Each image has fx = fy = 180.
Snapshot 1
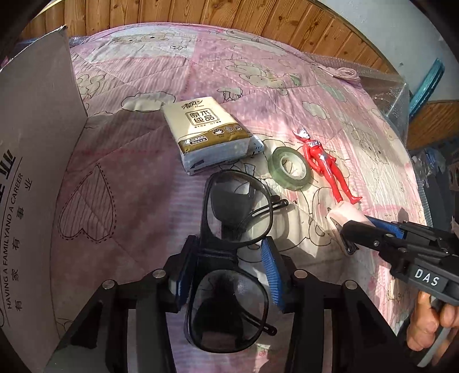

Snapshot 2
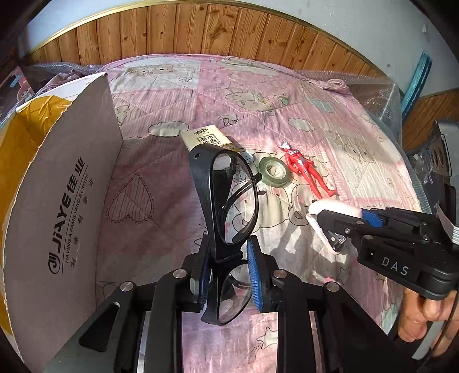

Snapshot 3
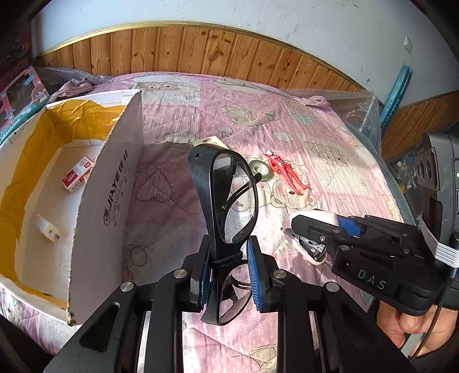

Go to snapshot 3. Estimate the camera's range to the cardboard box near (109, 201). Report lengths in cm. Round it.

16 cm

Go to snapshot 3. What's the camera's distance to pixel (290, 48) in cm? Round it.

48 cm

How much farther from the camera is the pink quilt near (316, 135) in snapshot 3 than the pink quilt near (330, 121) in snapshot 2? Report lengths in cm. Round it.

13 cm

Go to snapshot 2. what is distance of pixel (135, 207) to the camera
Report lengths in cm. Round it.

19 cm

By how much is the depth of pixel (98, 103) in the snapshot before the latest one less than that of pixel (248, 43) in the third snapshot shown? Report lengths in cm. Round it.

32 cm

